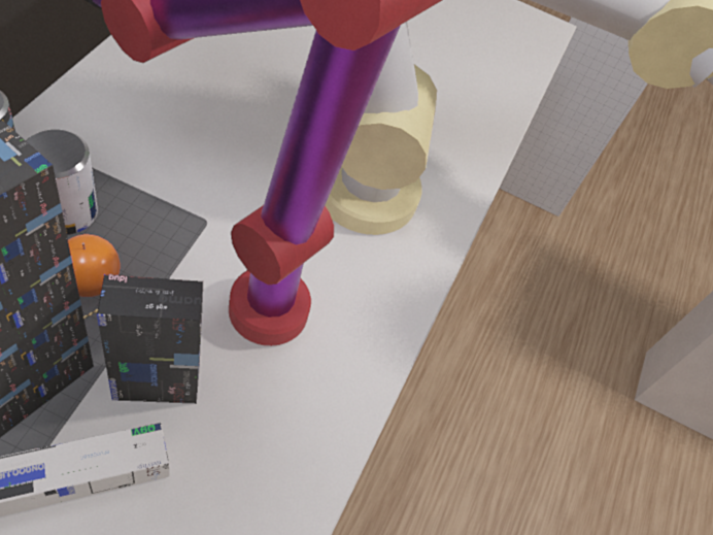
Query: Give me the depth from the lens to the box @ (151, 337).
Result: 67.3 centimetres.
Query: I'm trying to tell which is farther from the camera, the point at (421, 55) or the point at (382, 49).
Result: The point at (421, 55).
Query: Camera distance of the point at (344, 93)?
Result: 54.3 centimetres.
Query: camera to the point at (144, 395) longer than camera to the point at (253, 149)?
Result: Nope.
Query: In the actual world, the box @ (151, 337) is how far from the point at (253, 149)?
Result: 41.8 centimetres.
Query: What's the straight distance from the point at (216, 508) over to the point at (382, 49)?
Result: 47.7 centimetres.
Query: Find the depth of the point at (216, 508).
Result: 73.6 centimetres.
